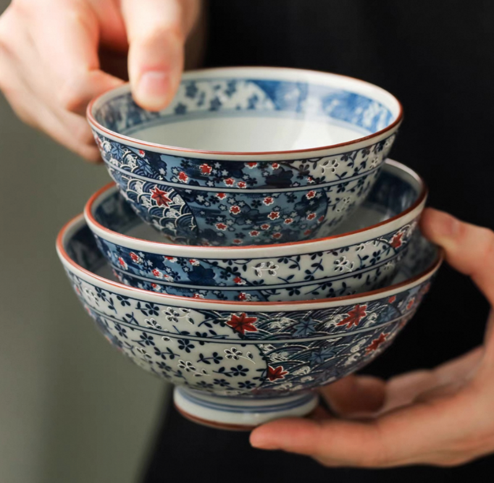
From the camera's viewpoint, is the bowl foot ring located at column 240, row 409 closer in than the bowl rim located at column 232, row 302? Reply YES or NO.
NO
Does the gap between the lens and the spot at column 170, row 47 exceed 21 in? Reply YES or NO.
NO
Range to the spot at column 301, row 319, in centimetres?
roughly 32.5 cm
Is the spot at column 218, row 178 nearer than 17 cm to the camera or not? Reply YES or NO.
NO
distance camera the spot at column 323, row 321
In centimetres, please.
roughly 32.8 cm
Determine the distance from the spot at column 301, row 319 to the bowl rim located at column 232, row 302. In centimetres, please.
roughly 2.4 cm
